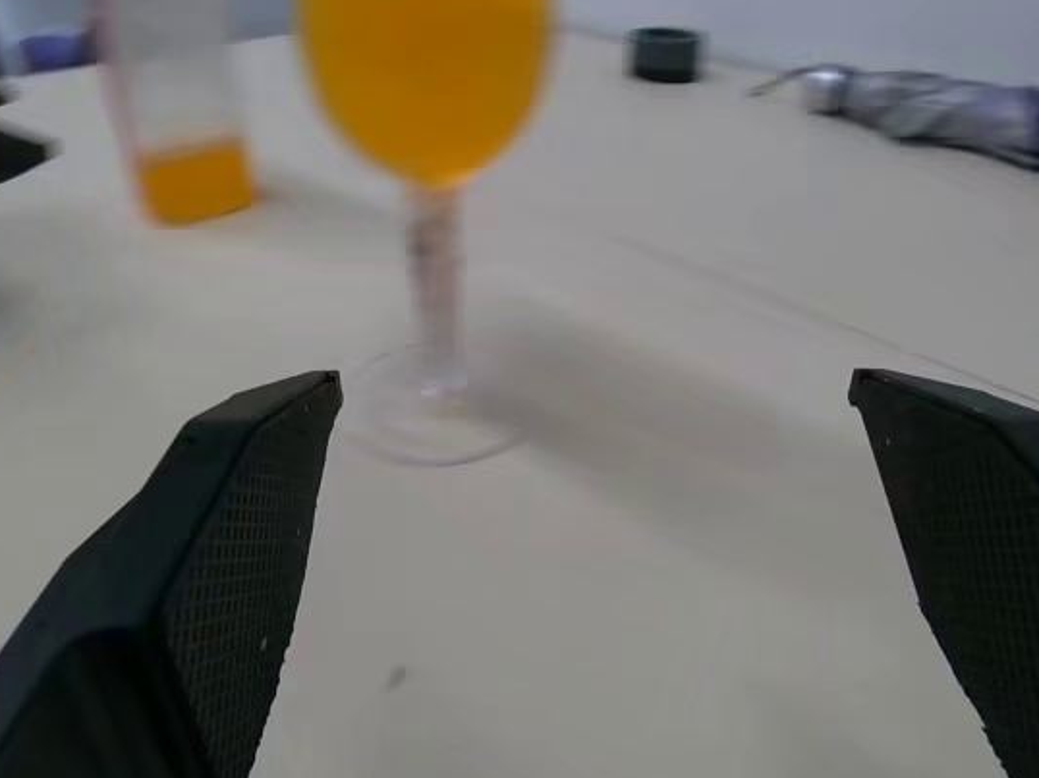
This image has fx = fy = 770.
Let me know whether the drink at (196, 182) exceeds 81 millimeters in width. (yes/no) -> No.
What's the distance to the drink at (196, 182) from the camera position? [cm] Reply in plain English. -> The distance between the lens and the drink at (196, 182) is 40.4 centimeters.
